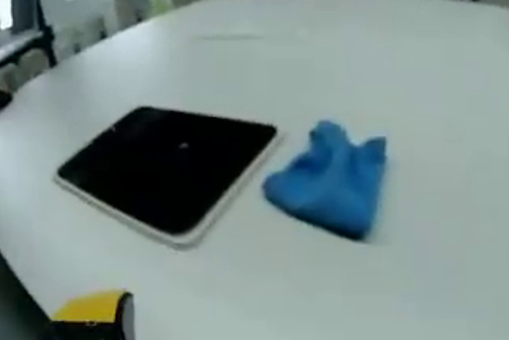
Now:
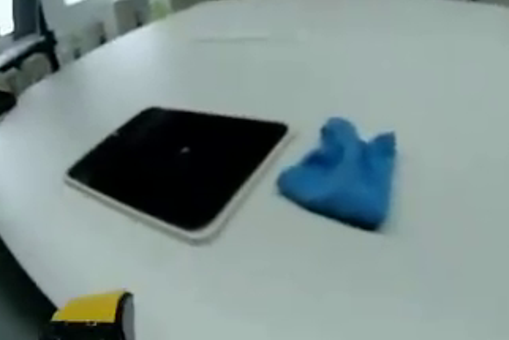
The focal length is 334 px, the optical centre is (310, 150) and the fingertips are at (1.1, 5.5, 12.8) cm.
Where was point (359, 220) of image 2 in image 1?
[345, 229]
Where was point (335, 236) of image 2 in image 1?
[322, 243]
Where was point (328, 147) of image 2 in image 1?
[316, 151]
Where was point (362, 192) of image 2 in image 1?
[350, 198]
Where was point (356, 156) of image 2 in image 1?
[344, 161]
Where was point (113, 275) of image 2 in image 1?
[101, 279]
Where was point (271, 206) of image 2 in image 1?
[257, 211]
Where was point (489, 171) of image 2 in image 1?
[483, 178]
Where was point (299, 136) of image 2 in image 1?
[288, 139]
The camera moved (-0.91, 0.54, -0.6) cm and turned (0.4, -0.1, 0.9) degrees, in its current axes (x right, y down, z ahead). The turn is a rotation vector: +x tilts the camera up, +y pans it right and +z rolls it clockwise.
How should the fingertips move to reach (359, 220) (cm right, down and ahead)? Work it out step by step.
Match in image 1: (345, 229)
Lens distortion: too large to triangulate
Estimated depth: about 23.1 cm
Right of the camera: about 3.5 cm
Down from the camera: about 5.0 cm
Offset = (right, down, depth) - fingertips = (3.5, 5.0, 23.1) - (1.1, 5.5, 12.8) = (2.4, -0.5, 10.3) cm
Would closing now pinch that exact spot? no
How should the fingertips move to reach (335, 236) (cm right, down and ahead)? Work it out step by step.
Match in image 1: (322, 243)
Lens distortion: too large to triangulate
Estimated depth: about 22.9 cm
Right of the camera: about 1.8 cm
Down from the camera: about 6.1 cm
Offset = (right, down, depth) - fingertips = (1.8, 6.1, 22.9) - (1.1, 5.5, 12.8) = (0.7, 0.6, 10.1) cm
Would closing now pinch that exact spot? no
